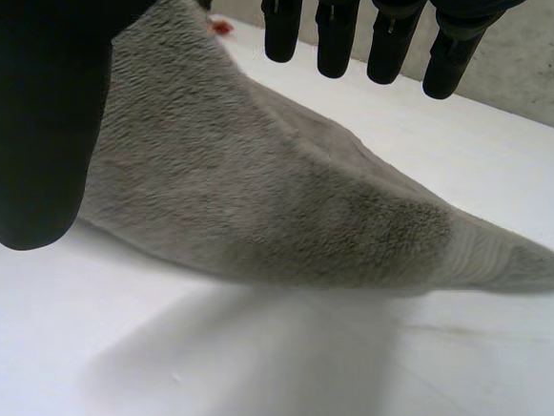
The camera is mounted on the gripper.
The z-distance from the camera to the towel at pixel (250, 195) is 19 centimeters.
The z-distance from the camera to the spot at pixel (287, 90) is 48 centimeters.
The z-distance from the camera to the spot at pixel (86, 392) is 14 centimeters.
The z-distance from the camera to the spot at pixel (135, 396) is 14 centimeters.
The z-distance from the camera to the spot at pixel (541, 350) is 20 centimeters.
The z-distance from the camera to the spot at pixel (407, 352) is 18 centimeters.
